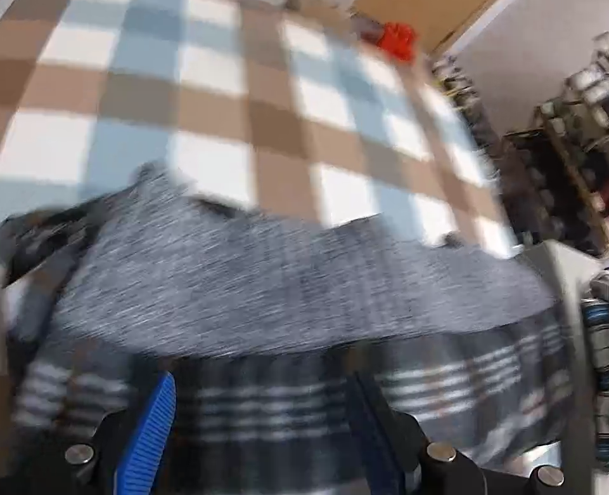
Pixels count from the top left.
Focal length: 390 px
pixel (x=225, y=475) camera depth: 0.122 metres
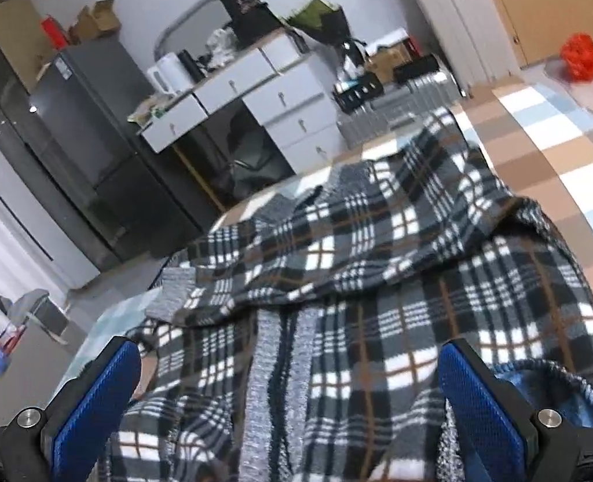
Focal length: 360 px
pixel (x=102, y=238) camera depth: 2.311 metres
